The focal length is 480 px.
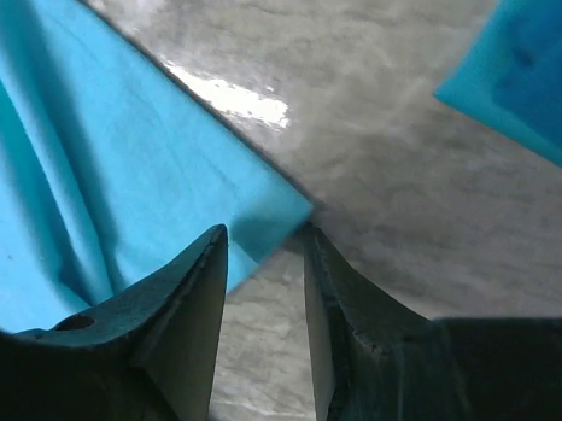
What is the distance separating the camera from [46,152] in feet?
0.517

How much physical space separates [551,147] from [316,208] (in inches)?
2.59

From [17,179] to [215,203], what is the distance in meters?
0.072

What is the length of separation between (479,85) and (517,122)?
1.2cm

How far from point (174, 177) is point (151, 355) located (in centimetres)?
9.2

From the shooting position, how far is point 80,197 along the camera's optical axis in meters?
0.167

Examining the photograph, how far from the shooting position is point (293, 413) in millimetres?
194

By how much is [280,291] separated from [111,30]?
3.93 inches

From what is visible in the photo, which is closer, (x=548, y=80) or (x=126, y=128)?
(x=548, y=80)

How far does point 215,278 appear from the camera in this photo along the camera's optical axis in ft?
0.436

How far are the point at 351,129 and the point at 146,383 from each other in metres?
0.086

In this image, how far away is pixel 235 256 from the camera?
163mm

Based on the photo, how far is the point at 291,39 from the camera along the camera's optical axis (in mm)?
123

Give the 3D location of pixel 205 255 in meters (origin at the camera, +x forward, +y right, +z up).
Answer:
(0.119, -0.019, -0.011)

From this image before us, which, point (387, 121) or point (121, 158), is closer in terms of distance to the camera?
point (387, 121)

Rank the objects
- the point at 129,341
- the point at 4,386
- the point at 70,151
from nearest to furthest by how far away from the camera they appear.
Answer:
the point at 4,386 < the point at 129,341 < the point at 70,151

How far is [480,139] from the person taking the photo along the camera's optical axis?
0.394ft

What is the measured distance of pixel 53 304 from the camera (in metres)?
0.178

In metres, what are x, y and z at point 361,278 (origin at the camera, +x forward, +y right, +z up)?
(0.102, 0.017, -0.014)

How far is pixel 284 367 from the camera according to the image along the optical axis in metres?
0.183

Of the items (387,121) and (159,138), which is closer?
(387,121)

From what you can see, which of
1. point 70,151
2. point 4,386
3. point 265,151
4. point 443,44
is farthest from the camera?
point 70,151

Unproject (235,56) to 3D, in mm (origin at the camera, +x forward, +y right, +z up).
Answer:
(130, -13, 43)
